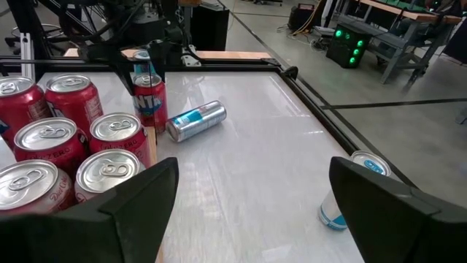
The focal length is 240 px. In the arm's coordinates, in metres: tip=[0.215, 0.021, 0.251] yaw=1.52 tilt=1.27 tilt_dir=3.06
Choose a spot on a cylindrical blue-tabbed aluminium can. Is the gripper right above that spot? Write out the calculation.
Cylindrical blue-tabbed aluminium can: at (363, 158)
Going straight down, the gripper lands: below the image
Gap right in the image ≈ 0.189 m
Gap up in the image ≈ 0.165 m
Image right, in the arm's axes = (cos(yaw), sin(yaw)) = (cos(1.52), sin(1.52)) = (0.051, 0.999)
Image up, in the arm's axes = (-sin(yaw), cos(yaw)) = (-0.999, 0.051)
Move = gap right · image right + gap up · image up = 0.189 · (0.051, 0.999) + 0.165 · (-0.999, 0.051) = (-0.155, 0.197) m
New position = tip + move = (0.215, 0.021) + (-0.155, 0.197) = (0.060, 0.218) m
Distance to move = √((-0.155)² + 0.197²) = 0.251 m
Lined up (within 0.02 m)? 0.251 ≥ 0.02, so no
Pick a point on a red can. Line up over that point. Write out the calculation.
Red can: at (149, 98)
Going straight down, the gripper lands: below the image
Gap right in the image ≈ -0.150 m
Gap up in the image ≈ 0.315 m
Image right, in the arm's axes = (cos(yaw), sin(yaw)) = (cos(1.52), sin(1.52)) = (0.051, 0.999)
Image up, in the arm's axes = (-sin(yaw), cos(yaw)) = (-0.999, 0.051)
Move = gap right · image right + gap up · image up = -0.150 · (0.051, 0.999) + 0.315 · (-0.999, 0.051) = (-0.322, -0.134) m
New position = tip + move = (0.215, 0.021) + (-0.322, -0.134) = (-0.107, -0.113) m
Distance to move = √((-0.322)² + (-0.134)²) = 0.349 m
Already lined up (within 0.02 m)? 0.349 ≥ 0.02, so no
